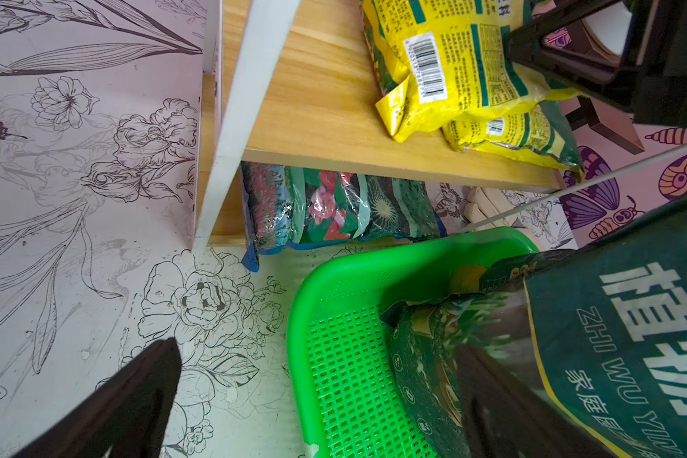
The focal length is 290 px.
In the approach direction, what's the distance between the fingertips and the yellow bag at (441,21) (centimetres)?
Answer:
~12.8 cm.
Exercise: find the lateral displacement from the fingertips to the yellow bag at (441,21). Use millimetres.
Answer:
Right: 71 mm.
